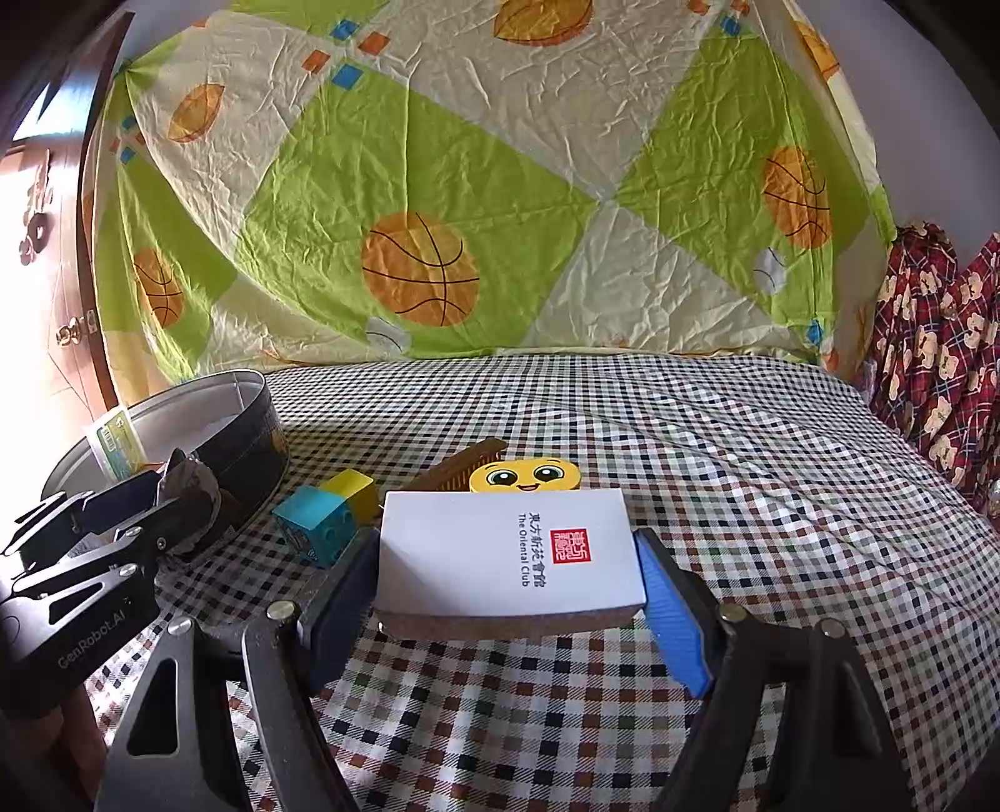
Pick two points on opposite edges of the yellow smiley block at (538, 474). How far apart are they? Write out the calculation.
Physical span ≈ 6.2 cm
Edges: (470, 476), (580, 473)
Span in pixels = √((580 - 470)² + (476 - 473)²) = 110 px
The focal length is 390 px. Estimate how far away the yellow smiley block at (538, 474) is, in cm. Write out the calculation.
Distance from the camera = focal length · physical span / span in pixels = 390 · 6.2 / 110 = 22.0 cm
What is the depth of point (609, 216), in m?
0.41
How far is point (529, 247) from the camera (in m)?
0.43
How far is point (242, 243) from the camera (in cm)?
42.5
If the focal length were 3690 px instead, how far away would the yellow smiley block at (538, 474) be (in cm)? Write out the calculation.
Distance from the camera = focal length · physical span / span in pixels = 3690 · 6.2 / 110 = 208.0 cm
